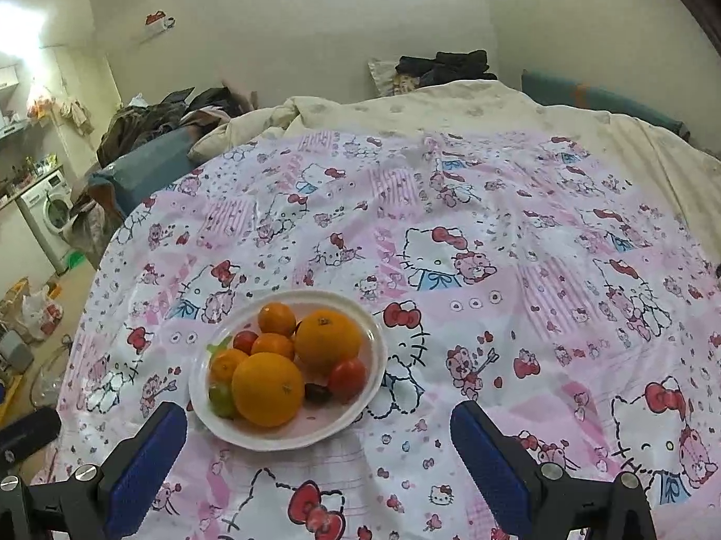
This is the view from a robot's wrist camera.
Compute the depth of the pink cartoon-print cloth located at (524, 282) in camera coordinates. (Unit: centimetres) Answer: 30.5 centimeters
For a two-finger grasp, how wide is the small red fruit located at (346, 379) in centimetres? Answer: 3.7 centimeters
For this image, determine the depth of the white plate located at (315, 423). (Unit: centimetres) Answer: 27.2 centimeters
